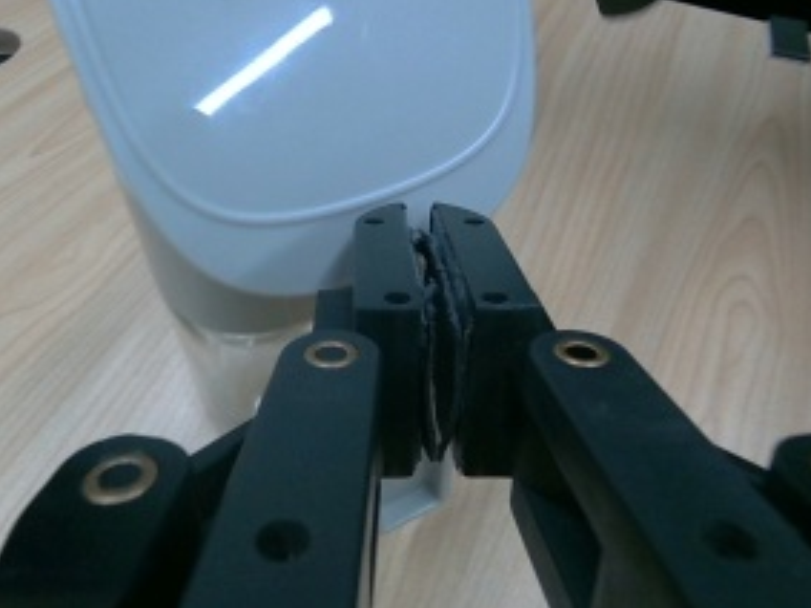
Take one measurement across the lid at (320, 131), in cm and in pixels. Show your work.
True span ≈ 8.9 cm
Edges: (101, 131), (531, 131)
Span in pixels = 531 - 101 = 430 px
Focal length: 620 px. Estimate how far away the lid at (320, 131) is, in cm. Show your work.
Distance from the camera = focal length · true span / span in pixels = 620 · 8.9 / 430 = 12.8 cm
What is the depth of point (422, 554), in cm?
17.1
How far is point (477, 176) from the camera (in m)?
0.135
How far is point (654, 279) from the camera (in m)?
0.238
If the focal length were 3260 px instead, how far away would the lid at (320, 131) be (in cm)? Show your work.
Distance from the camera = focal length · true span / span in pixels = 3260 · 8.9 / 430 = 67.5 cm
